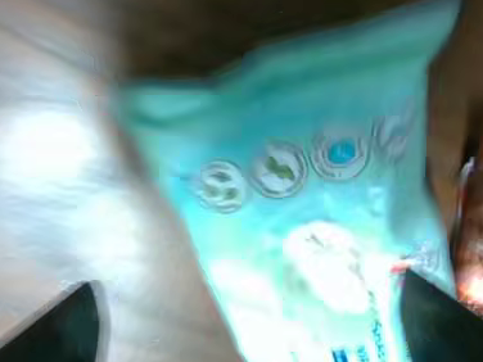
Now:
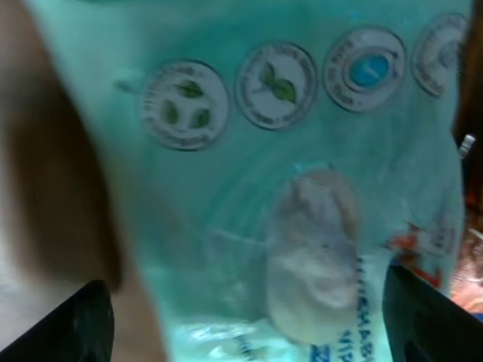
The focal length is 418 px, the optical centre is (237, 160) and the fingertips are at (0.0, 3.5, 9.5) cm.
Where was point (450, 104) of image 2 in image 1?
[410, 161]
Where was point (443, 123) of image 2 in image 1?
[410, 179]
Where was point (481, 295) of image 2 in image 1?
out of view
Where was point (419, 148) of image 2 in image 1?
[392, 199]
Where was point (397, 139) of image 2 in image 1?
[373, 195]
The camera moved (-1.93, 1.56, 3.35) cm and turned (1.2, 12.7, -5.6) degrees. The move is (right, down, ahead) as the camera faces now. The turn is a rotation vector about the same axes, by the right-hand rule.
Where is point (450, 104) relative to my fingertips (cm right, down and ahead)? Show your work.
Same point in image 1: (410, 161)
Lens distortion: small
Corrected for the turn = (410, 161) rotated by (-1.2, -12.7, 5.6) degrees = (308, 181)
Parallax in x = 308 - 450 = -142 px
Pixels from centre = 308 - 237 = 71 px
Depth = (focal length * move right - pixels from centre * move ahead) / parallax = (418 * (-1.93) - 71 * 3.35) / (-142) = (-806.74 - 237.85) / (-142) = -1044.59 / (-142) = 7.4 cm
Right of the camera = (x - centre x) * depth / focal length = (450 - 237) * 7.4 / 418 = 3.8 cm
Down from the camera = (y - centre y) * depth / focal length = (104 - 160) * 7.4 / 418 = -1.0 cm
Offset = (right, down, depth) - fingertips = (3.8, -1.0, 7.4) - (0.0, 3.5, 9.5) = (3.8, -4.5, -2.1) cm
Would the fingertips close on that exact spot? no
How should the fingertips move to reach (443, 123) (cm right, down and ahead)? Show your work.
Same point in image 1: (410, 179)
Lens distortion: small
Corrected for the turn = (410, 179) rotated by (-1.2, -12.7, 5.6) degrees = (307, 198)
Parallax in x = 307 - 443 = -136 px
Pixels from centre = 307 - 237 = 70 px
Depth = (focal length * move right - pixels from centre * move ahead) / parallax = (418 * (-1.93) - 70 * 3.35) / (-136) = (-806.74 - 234.5) / (-136) = -1041.24 / (-136) = 7.7 cm
Right of the camera = (x - centre x) * depth / focal length = (443 - 237) * 7.7 / 418 = 3.8 cm
Down from the camera = (y - centre y) * depth / focal length = (123 - 160) * 7.7 / 418 = -0.7 cm
Offset = (right, down, depth) - fingertips = (3.8, -0.7, 7.7) - (0.0, 3.5, 9.5) = (3.8, -4.2, -1.8) cm
Would the fingertips close on that exact spot? no
